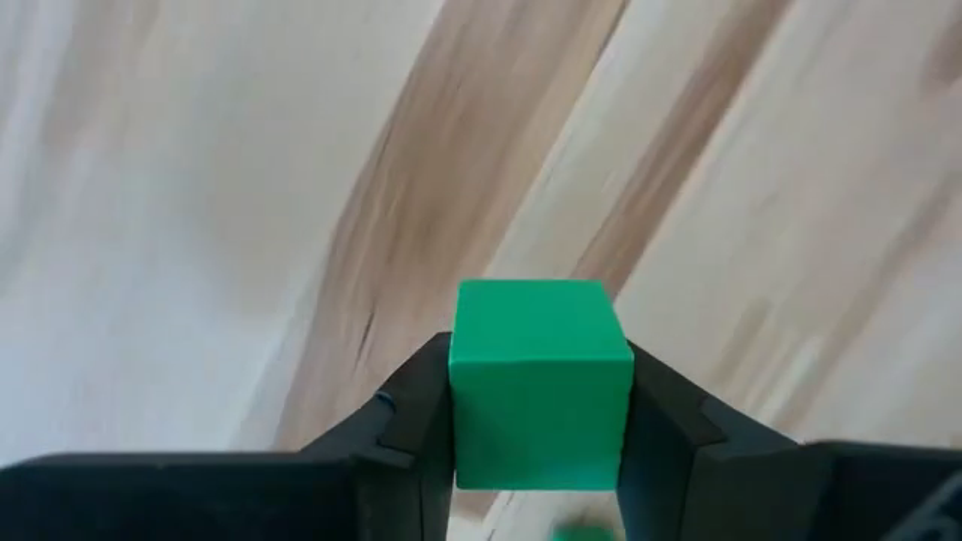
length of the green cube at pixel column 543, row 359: 1.7 inches.
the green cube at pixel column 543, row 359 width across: 1.2 inches.
